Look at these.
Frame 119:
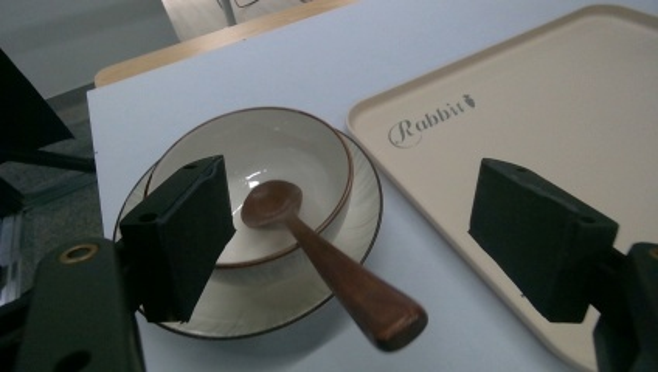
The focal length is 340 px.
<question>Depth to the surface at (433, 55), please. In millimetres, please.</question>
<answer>About 387 mm from the camera.</answer>
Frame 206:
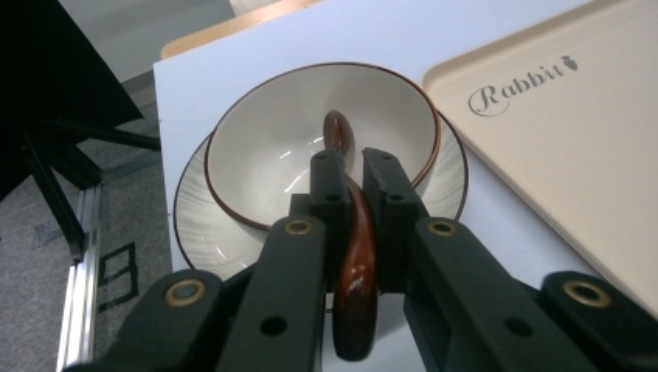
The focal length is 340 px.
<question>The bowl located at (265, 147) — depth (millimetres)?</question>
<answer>I'd estimate 215 mm.</answer>
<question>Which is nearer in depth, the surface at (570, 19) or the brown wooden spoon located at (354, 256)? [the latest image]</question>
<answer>I'd say the brown wooden spoon located at (354, 256).</answer>
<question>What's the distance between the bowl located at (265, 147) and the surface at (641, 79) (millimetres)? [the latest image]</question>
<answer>Around 278 mm.</answer>
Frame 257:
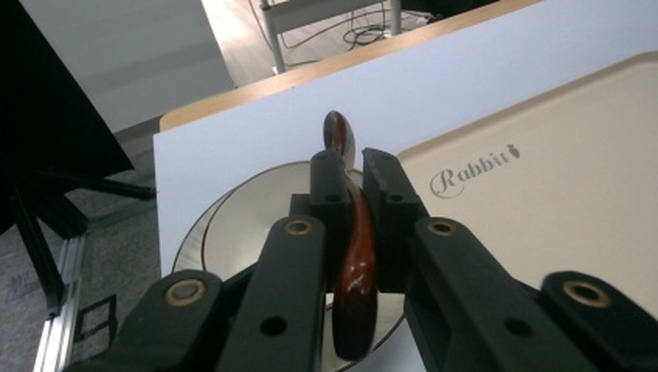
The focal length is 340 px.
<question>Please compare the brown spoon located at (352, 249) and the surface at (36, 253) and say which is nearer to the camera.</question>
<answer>It looks like the brown spoon located at (352, 249) is nearer.</answer>
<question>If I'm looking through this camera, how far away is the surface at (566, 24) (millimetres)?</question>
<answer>504 mm, roughly.</answer>
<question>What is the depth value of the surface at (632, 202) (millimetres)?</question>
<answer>That's 264 mm.</answer>
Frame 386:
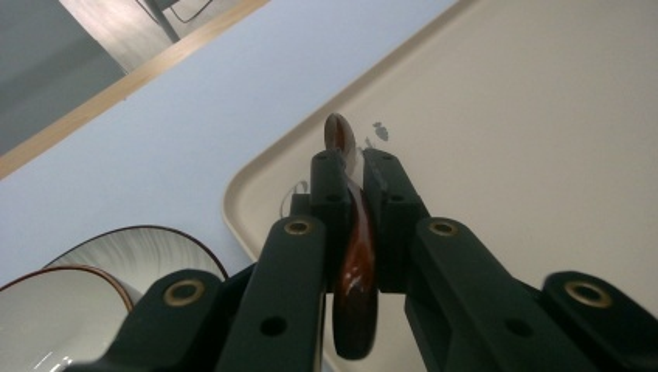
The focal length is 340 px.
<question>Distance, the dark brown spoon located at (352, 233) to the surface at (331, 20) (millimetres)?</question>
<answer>That's roughly 322 mm.</answer>
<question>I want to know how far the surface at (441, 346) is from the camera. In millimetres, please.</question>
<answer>It's about 70 mm away.</answer>
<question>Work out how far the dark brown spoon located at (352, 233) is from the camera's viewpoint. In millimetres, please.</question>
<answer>The depth is 87 mm.</answer>
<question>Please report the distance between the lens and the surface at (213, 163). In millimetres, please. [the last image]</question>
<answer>277 mm from the camera.</answer>
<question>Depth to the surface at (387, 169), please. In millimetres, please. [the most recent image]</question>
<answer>Depth: 102 mm.</answer>
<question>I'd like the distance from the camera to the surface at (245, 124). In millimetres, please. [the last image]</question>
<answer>I'd say 294 mm.</answer>
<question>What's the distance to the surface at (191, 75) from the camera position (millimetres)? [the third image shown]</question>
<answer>1703 mm.</answer>
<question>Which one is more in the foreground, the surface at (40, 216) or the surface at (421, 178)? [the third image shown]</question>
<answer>The surface at (421, 178).</answer>
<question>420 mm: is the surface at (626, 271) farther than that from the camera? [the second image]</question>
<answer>no</answer>
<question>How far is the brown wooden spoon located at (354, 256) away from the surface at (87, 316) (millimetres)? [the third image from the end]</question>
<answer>Roughly 1177 mm.</answer>
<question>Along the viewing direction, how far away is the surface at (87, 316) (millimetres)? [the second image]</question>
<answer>Close to 958 mm.</answer>
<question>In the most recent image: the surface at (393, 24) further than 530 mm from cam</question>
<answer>no</answer>
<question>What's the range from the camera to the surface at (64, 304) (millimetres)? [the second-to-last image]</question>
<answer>1068 mm from the camera.</answer>
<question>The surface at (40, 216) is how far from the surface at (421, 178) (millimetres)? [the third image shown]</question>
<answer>Somewhere around 1396 mm.</answer>
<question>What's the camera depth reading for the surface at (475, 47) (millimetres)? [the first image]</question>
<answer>Estimated at 390 mm.</answer>
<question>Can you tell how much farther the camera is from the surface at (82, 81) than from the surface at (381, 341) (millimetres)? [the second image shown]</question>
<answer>908 mm, approximately.</answer>
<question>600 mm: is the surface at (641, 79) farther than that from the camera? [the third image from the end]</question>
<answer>no</answer>
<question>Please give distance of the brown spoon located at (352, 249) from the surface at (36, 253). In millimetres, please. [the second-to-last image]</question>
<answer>1377 mm or so.</answer>
